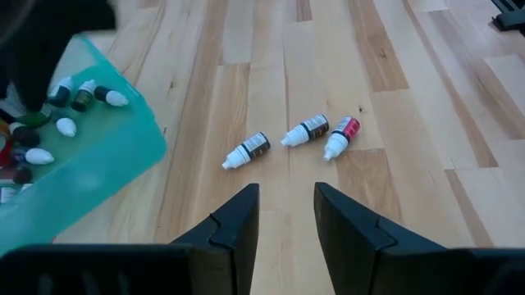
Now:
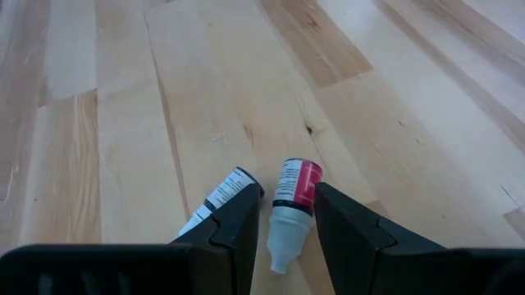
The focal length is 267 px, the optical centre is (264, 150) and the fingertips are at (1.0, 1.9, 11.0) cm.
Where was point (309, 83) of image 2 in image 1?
[369, 88]
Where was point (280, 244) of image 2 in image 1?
[332, 146]
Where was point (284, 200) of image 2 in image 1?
[338, 131]
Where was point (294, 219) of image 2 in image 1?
[341, 139]
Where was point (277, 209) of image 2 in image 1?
[334, 134]
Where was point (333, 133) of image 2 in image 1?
[372, 114]
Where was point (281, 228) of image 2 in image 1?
[334, 141]
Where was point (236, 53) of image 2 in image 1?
[331, 62]
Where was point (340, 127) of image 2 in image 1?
[377, 112]
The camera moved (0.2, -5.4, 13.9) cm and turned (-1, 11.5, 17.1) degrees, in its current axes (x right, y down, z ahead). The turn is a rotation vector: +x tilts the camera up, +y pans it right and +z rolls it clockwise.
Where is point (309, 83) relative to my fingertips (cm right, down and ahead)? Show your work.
Same point in image 1: (369, 88)
Lens distortion: small
With the camera's turn undone = (369, 88) rotated by (1, -11.5, -17.1) degrees = (290, 67)
Shift in x = 290 - 309 = -19 px
Pixels from centre = 290 - 264 = 26 px
Depth = (focal length * move right - pixels from centre * move ahead) / shift = (267 * 0.2 - 26 * 13.9) / (-19) = (53.4 - 361.4) / (-19) = -308 / (-19) = 16.2 cm
Right of the camera = (x - centre x) * depth / focal length = (309 - 264) * 16.2 / 267 = 2.7 cm
Down from the camera = (y - centre y) * depth / focal length = (83 - 150) * 16.2 / 267 = -4.1 cm
From the fingertips = (right, down, depth) - fingertips = (2.7, -4.1, 16.2) - (1.0, 1.9, 11.0) = (1.7, -6.0, 5.2) cm
Between the fingers? no
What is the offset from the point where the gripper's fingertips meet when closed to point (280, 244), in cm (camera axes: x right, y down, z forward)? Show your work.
Same point in image 1: (332, 146)
Lens distortion: small
With the camera's turn undone = (332, 146) rotated by (1, -11.5, -17.1) degrees = (273, 130)
Shift in y = 130 - 244 = -114 px
Pixels from centre = 130 - 150 = -20 px
Depth = (focal length * move down - pixels from centre * move ahead) / shift = (267 * (-5.4) - (-20) * 13.9) / (-114) = (-1441.8 - (-278)) / (-114) = -1163.8 / (-114) = 10.2 cm
Right of the camera = (x - centre x) * depth / focal length = (280 - 264) * 10.2 / 267 = 0.6 cm
Down from the camera = (y - centre y) * depth / focal length = (244 - 150) * 10.2 / 267 = 3.6 cm
From the fingertips = (right, down, depth) - fingertips = (0.6, 3.6, 10.2) - (1.0, 1.9, 11.0) = (-0.4, 1.7, -0.8) cm
Between the fingers? maybe
